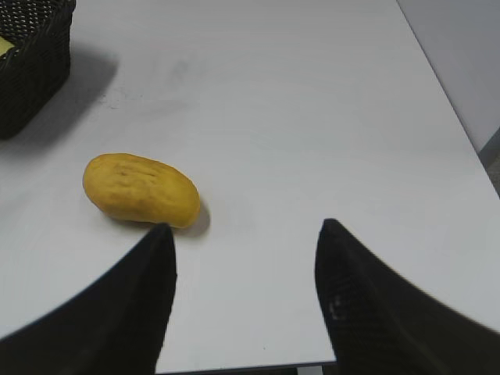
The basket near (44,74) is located 40 cm from the end effector's fingertips.
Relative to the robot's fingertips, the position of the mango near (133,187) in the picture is higher.
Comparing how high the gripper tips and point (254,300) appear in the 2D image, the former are higher.
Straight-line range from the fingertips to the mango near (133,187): 23 cm.
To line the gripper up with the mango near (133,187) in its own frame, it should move 10 cm left and 8 cm down.
